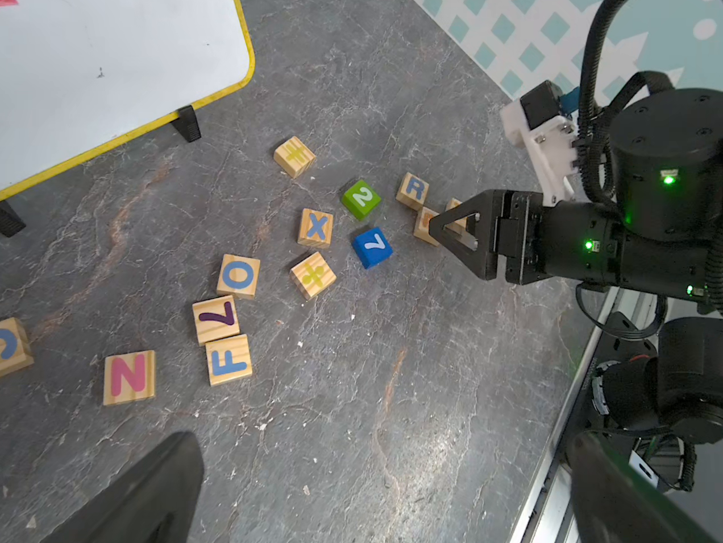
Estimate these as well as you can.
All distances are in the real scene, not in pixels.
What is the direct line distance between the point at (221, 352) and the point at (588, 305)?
~41.4 cm

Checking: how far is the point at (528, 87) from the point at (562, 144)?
~36.3 cm

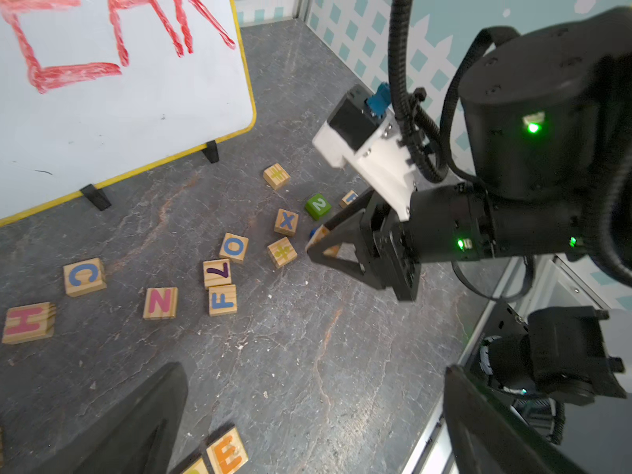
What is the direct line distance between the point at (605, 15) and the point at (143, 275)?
~40.2 cm

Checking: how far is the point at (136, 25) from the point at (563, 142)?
~38.9 cm

